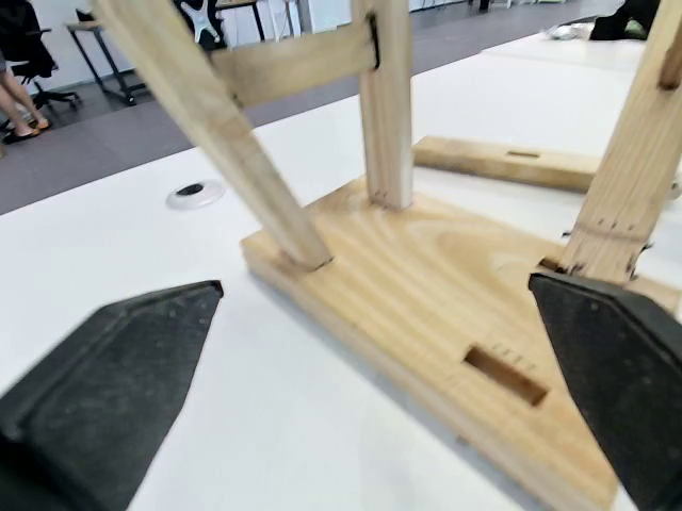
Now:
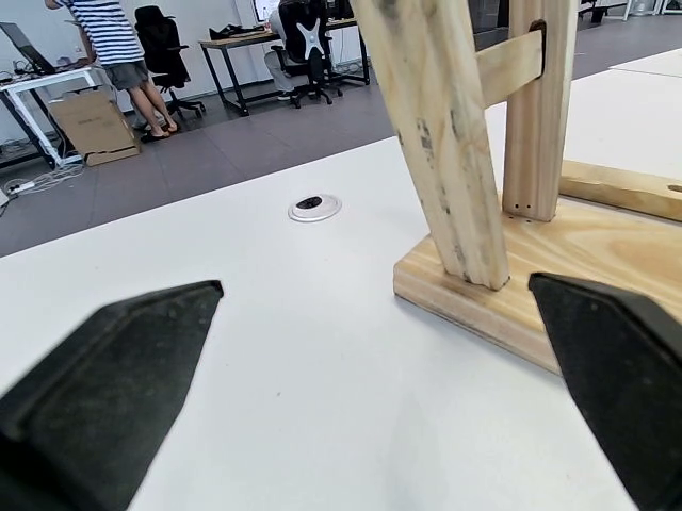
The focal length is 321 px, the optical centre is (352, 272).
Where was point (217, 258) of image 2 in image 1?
[83, 258]
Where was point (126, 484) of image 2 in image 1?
on the gripper
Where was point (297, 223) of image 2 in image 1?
[178, 212]
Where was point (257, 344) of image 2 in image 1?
hidden
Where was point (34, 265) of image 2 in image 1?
out of view
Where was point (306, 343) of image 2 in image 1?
hidden
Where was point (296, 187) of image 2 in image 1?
[177, 176]
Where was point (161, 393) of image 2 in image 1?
on the gripper
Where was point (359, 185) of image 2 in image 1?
hidden
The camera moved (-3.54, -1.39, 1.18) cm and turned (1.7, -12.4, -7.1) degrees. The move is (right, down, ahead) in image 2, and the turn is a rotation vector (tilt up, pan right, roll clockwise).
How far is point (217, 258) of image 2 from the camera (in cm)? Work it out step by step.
Same point in image 1: (83, 258)
Lens distortion: small
Corrected for the turn = (83, 258) rotated by (-1.7, 12.4, 7.1) degrees = (187, 244)
Parallax in x = 187 - 217 = -30 px
Pixels from centre = 187 - 352 = -165 px
Depth = (focal length × move right - pixels from centre × move ahead) / parallax = (321 × (-3.54) - (-165) × 1.18) / (-30) = (-1136.34 - (-194.7)) / (-30) = -941.64 / (-30) = 31.4 cm
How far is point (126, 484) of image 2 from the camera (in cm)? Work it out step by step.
Same point in image 1: it moves with the camera, so can't triangulate
Estimated depth ≈ 6.0 cm
